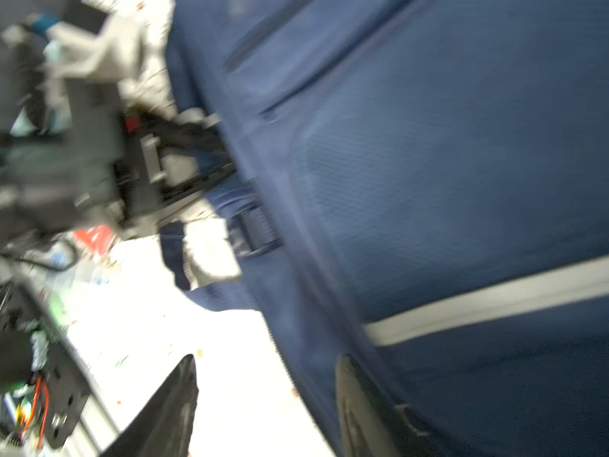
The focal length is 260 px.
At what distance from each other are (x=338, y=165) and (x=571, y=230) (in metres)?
0.078

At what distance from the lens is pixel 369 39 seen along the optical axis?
11.1 centimetres

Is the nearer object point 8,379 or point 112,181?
point 112,181

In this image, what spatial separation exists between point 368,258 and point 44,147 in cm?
17.3

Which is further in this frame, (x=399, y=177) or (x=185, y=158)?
(x=185, y=158)

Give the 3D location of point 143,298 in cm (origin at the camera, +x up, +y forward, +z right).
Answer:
(-6.3, 22.9, -15.6)

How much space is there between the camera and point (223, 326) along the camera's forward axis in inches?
7.89

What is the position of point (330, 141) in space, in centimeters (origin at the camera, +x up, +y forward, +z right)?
(3.7, 11.6, 1.0)

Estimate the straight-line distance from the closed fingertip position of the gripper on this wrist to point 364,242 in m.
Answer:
0.062

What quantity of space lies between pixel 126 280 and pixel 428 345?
26.3cm

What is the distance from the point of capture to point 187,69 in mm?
171

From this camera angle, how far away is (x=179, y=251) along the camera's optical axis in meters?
0.210

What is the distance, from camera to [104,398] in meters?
0.227

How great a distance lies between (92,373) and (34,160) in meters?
0.224

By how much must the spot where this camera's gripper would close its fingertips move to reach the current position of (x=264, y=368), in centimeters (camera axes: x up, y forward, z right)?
(-4.7, 9.2, -1.5)

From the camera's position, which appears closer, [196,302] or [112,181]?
[112,181]

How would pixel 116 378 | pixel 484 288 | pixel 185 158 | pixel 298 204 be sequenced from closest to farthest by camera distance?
pixel 484 288
pixel 298 204
pixel 185 158
pixel 116 378

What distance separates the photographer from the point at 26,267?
29.7 cm

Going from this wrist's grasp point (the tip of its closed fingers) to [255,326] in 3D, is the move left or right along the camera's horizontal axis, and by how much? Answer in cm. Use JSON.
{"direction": "left", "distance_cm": 2.3}

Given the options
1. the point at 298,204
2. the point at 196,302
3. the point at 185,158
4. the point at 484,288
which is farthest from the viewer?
the point at 196,302

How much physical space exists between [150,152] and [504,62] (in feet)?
0.556

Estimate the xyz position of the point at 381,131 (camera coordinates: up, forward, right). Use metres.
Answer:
(0.038, 0.111, 0.031)

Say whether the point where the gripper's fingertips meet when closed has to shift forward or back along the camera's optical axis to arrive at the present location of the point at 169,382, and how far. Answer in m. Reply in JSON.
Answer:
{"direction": "back", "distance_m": 0.026}

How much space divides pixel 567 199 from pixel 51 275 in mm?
440

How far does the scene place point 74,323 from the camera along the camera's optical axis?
0.254 m

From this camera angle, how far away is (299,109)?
122 millimetres

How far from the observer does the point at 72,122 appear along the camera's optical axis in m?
0.108
